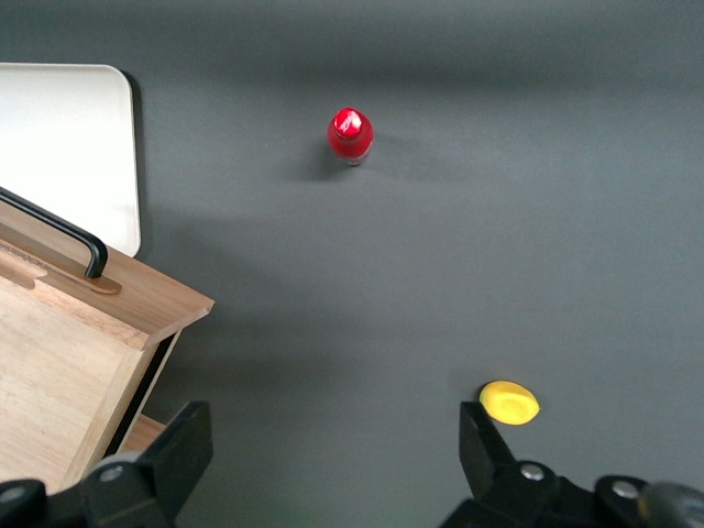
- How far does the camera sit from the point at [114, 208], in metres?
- Maybe 0.600 m.
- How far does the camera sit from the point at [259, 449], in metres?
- Maybe 0.657 m.
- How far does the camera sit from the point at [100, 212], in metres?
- Maybe 0.601 m.
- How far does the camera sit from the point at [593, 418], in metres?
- Maybe 0.650 m.
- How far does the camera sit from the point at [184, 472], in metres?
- Maybe 0.122 m.
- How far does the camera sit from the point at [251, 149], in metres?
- Maybe 0.592 m.
